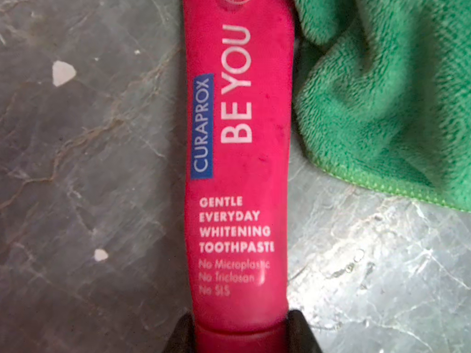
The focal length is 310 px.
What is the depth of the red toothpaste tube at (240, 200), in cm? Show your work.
Physical size ≈ 3.1 cm
Edge pixels: (185, 201), (287, 200)
Apparent size = √((287 − 185)² + (201 − 200)²) = 102 px
Depth = focal length × physical size ÷ apparent size = 310 × 3.1 ÷ 102 = 9.4 cm
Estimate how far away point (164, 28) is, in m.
0.119
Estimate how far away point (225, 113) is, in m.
0.095
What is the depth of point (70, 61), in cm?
11.4
